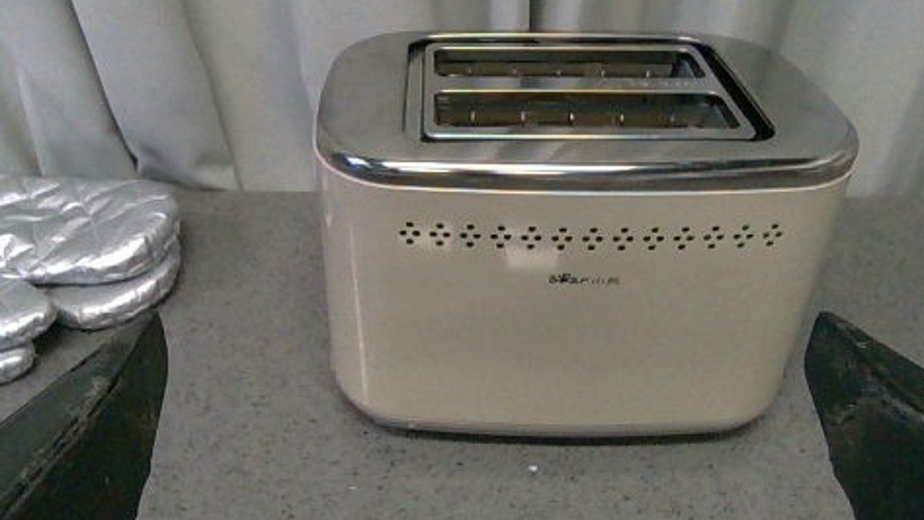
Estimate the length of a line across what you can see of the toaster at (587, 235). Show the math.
True size ~ 23.2 cm
Opposite edges: (324, 233), (830, 238)
Size in pixels = sqrt((830 - 324)**2 + (238 - 233)**2) = 506 px
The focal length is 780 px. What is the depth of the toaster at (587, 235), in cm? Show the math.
Depth = focal length * true size / size in pixels = 780 * 23.2 / 506 = 35.8 cm
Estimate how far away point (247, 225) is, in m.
0.595
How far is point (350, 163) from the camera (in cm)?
33.7
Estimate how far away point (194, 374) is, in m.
0.466
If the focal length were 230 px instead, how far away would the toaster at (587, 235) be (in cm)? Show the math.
Depth = focal length * true size / size in pixels = 230 * 23.2 / 506 = 10.5 cm
